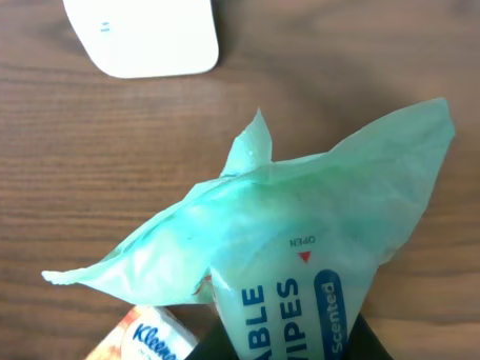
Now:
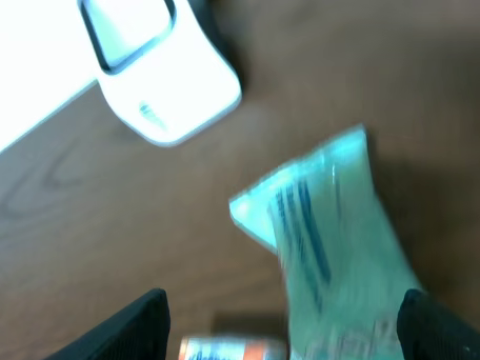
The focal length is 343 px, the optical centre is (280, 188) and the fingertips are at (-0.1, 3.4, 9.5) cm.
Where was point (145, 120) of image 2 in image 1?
[103, 42]
